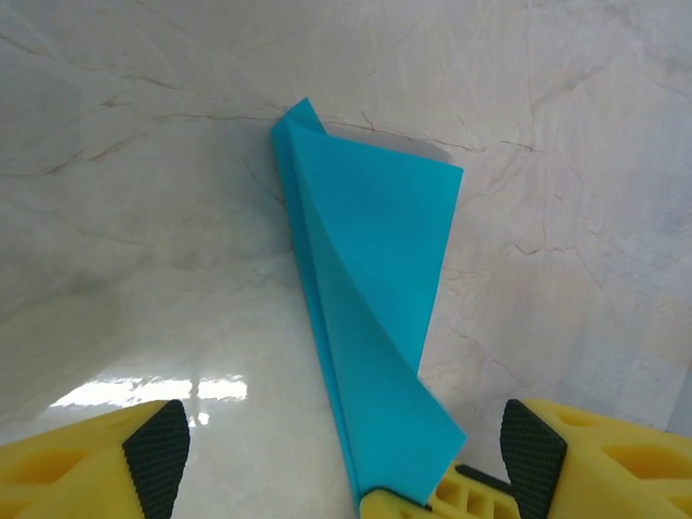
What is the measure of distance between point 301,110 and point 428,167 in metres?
0.054

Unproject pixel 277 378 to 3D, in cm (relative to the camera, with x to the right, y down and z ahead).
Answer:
(-2.0, 3.9, 13.9)

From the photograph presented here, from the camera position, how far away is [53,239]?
9.2 cm

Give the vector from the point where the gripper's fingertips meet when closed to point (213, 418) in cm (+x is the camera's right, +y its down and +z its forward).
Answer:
(-3.9, 1.3, 3.5)

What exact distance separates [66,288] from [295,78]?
0.079 metres

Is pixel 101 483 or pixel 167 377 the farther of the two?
pixel 167 377

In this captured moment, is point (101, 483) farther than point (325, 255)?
No

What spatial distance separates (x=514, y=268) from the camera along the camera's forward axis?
211mm

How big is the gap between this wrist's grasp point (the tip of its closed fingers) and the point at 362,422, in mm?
59

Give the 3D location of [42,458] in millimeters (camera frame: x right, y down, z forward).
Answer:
(-50, 33, 70)

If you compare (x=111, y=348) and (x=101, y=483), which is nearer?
(x=101, y=483)

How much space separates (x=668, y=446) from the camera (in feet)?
0.222

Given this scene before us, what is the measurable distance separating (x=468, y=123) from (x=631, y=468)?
128 millimetres

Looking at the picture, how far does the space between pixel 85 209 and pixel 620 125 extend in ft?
0.896

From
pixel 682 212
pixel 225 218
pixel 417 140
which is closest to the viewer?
pixel 225 218

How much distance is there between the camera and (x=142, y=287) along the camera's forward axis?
0.348 ft

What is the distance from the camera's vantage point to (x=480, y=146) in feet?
0.565

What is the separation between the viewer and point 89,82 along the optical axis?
89 millimetres

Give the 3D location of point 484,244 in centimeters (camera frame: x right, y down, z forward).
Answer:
(6.5, -0.7, 19.1)

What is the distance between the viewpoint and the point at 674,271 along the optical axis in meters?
0.378

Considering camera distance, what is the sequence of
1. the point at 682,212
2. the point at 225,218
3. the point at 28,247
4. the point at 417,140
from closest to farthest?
the point at 28,247 → the point at 225,218 → the point at 417,140 → the point at 682,212

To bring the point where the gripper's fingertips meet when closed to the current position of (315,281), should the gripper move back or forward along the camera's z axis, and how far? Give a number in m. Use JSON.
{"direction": "forward", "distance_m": 0.043}

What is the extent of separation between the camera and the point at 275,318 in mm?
133

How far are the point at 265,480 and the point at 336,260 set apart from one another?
0.272ft

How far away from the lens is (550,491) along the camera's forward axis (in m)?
0.074

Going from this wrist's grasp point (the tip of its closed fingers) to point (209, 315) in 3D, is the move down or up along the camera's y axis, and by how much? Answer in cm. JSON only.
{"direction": "up", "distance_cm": 2.0}

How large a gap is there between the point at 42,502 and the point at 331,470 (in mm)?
126
